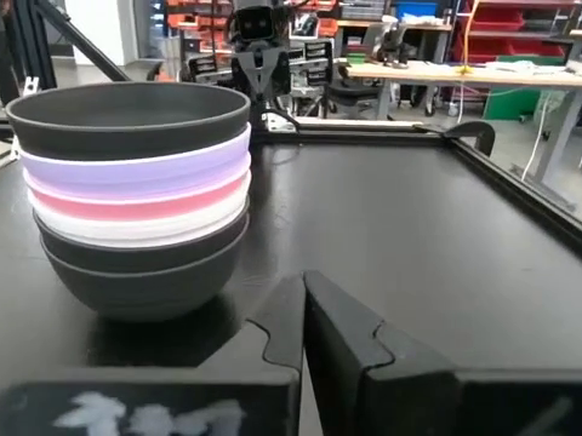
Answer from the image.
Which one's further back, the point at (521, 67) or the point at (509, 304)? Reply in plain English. I think the point at (521, 67).
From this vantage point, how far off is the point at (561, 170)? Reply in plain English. Around 3.08m.
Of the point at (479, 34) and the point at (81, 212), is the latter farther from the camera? no
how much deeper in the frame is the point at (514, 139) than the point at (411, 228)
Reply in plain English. That's about 3.03m.
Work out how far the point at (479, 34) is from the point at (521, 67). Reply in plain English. Best guess: 1.32m.
